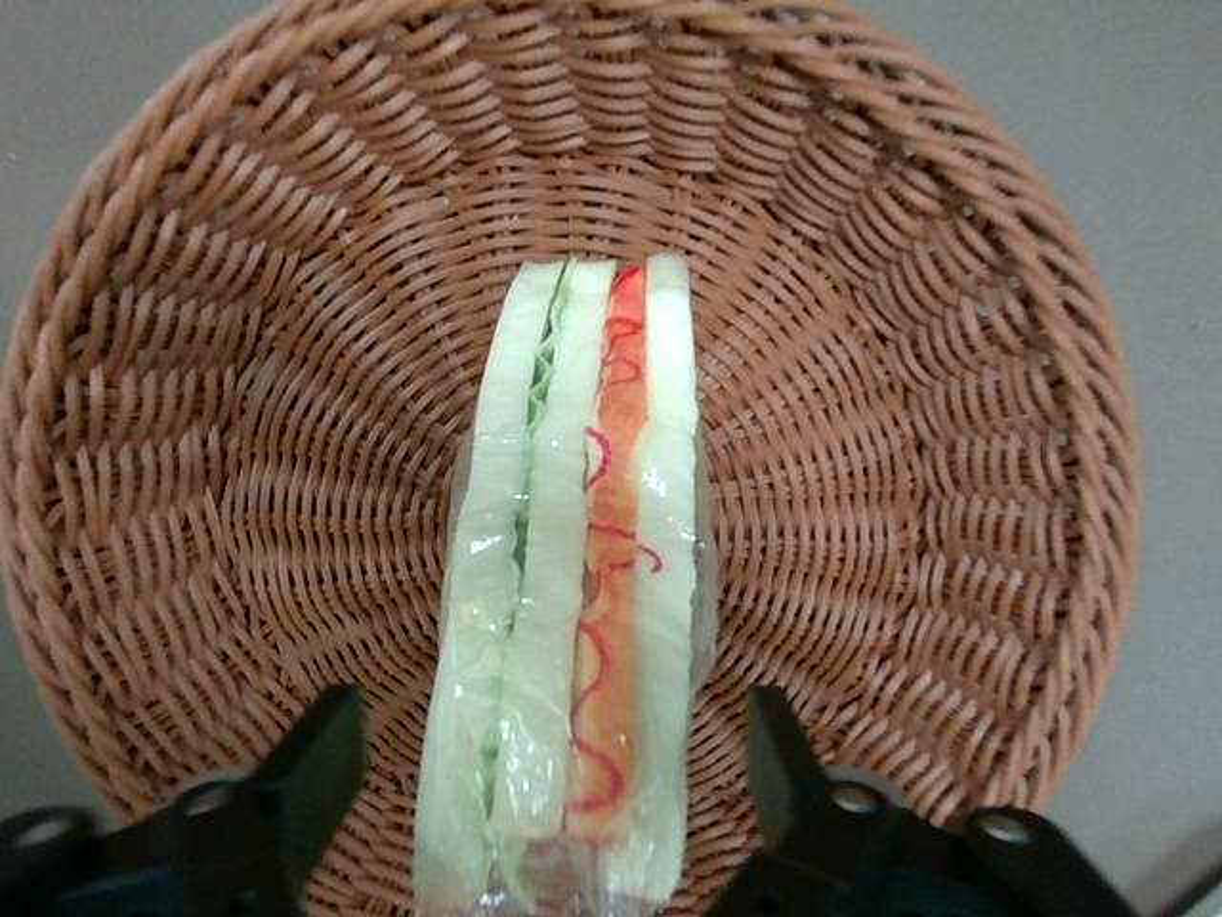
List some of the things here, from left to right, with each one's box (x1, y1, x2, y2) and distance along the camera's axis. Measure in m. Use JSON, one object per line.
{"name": "brown wicker basket", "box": [0, 0, 1138, 913], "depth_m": 0.225}
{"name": "wrapped sandwich", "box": [412, 254, 714, 915], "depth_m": 0.139}

